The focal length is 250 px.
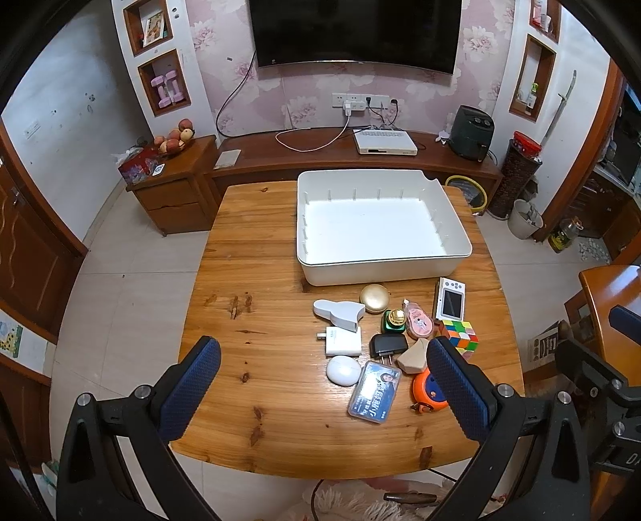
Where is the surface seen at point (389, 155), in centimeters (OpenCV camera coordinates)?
(35.3, -58.1, 114.8)

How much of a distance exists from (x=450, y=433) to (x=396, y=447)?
0.09 m

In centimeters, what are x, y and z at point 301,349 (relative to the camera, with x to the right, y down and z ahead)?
(-3.3, 13.3, 38.5)

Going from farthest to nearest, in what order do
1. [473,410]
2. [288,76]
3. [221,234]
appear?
[288,76] → [221,234] → [473,410]

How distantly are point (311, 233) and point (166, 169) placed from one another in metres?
1.06

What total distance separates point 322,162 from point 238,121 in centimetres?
66.4

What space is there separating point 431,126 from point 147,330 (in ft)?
6.79

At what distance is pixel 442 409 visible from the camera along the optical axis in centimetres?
31.6

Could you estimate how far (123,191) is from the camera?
1782mm

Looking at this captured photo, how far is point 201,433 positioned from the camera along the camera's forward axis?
30.2 centimetres

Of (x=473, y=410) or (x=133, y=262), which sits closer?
(x=473, y=410)

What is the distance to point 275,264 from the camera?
47.4cm

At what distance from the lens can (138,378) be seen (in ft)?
3.00

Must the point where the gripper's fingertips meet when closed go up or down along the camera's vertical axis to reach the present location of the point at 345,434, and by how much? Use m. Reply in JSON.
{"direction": "down", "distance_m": 0.215}

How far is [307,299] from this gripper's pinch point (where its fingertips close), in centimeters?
30.4

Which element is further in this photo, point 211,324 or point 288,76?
point 288,76

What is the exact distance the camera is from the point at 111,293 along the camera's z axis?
118.0cm

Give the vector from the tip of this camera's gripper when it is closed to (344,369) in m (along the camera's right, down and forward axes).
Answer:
(0.035, 0.117, 0.214)

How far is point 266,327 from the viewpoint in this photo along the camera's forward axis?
406mm

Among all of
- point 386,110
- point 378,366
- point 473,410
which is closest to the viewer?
point 473,410

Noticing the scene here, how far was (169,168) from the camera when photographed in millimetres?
1038

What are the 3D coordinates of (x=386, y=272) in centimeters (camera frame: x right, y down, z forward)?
(11.0, 0.7, 40.8)

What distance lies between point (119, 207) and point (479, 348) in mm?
2591

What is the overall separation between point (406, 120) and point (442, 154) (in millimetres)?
322

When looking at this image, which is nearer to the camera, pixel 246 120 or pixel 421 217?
pixel 421 217

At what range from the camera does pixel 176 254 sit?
131.7 centimetres

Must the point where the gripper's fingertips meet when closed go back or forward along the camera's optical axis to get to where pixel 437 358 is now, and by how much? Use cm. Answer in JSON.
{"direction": "back", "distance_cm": 3.5}
